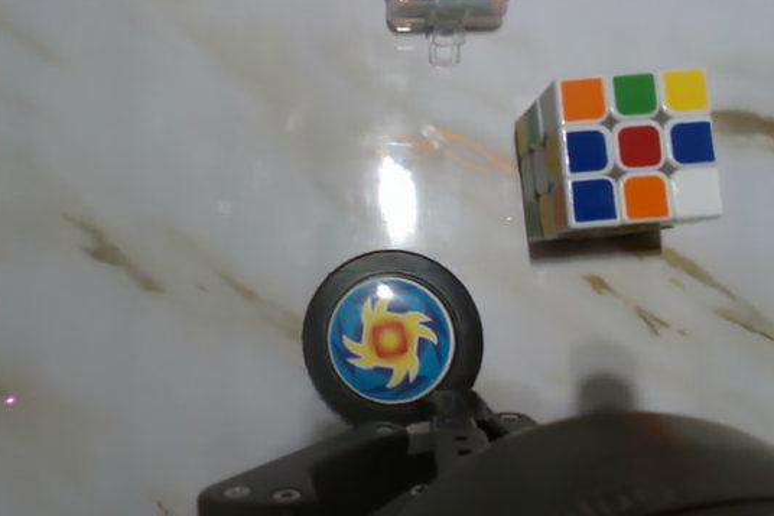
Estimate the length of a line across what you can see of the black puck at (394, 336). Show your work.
Real span ~ 7.2 cm
Edges: (302, 336), (481, 336)
Span in pixels = 481 - 302 = 179 px
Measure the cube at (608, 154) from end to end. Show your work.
Real span ~ 7.4 cm
Edges: (518, 165), (713, 143)
Span in pixels = sqrt((713 - 518)**2 + (165 - 143)**2) = 196 px
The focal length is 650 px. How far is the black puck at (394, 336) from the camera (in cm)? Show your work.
Distance from the camera = focal length * real span / span in pixels = 650 * 7.2 / 179 = 26.1 cm
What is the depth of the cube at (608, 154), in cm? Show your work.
Distance from the camera = focal length * real span / span in pixels = 650 * 7.4 / 196 = 24.5 cm
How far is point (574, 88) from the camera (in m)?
0.23
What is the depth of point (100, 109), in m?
0.30
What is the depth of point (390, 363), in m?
0.26
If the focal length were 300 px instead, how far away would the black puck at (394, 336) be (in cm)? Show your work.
Distance from the camera = focal length * real span / span in pixels = 300 * 7.2 / 179 = 12.1 cm
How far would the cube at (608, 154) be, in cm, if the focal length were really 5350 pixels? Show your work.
Distance from the camera = focal length * real span / span in pixels = 5350 * 7.4 / 196 = 202.0 cm
